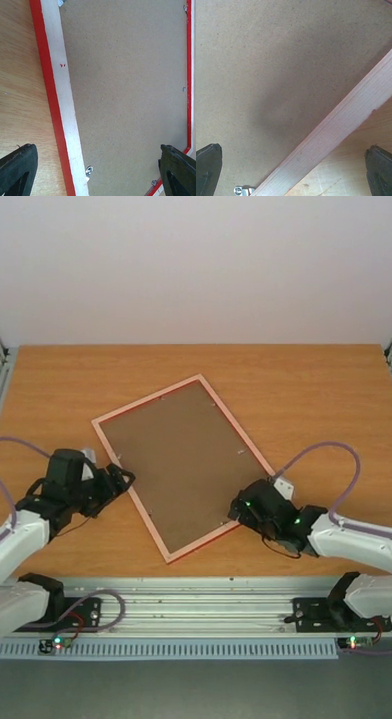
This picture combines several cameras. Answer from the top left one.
how about the spot at pixel <17, 110>, is it farther than 3 in from the camera
Write 1 for yes and 0 for no. Answer: 1
Quick one: depth of the pale rail at <64, 102> in inches? Answer: The camera is 5.8 in from the pale rail at <64, 102>.
Can you tell how far the spot at pixel <148, 37> is from the camera in inches? Answer: Somewhere near 9.6 in.
Given 20 in, is the spot at pixel <112, 131> nearer the camera than that? Write 1 for yes and 0 for no. Answer: 1
The spot at pixel <157, 151> and the spot at pixel <141, 121>: which of them is farther from the lens? Answer: The spot at pixel <157, 151>, by depth.
Please tell me whether the spot at pixel <159, 75> or the spot at pixel <131, 145> is farther from the camera. Answer: Looks like the spot at pixel <159, 75>.
